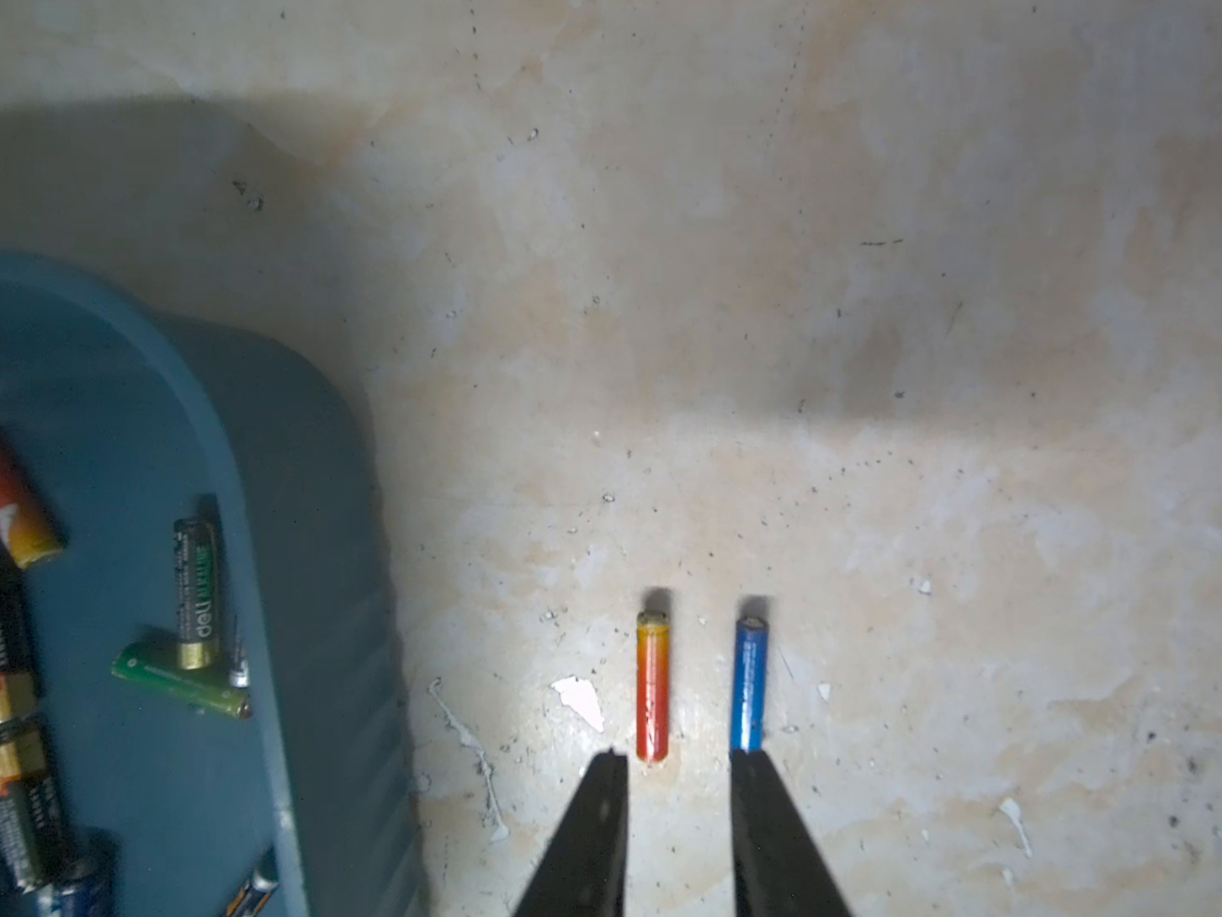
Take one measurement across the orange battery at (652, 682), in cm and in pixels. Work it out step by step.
Physical size ≈ 4.4 cm
Edge pixels: (651, 762), (653, 611)
Apparent size = √((653 - 651)² + (762 - 611)²) = 151 px
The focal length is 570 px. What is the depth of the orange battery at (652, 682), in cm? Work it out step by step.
Depth = focal length × physical size / apparent size = 570 × 4.4 / 151 = 16.6 cm
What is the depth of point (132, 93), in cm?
16.8
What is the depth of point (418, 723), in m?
0.186
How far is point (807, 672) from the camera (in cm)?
17.8
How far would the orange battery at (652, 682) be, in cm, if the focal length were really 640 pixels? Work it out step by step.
Depth = focal length × physical size / apparent size = 640 × 4.4 / 151 = 18.6 cm
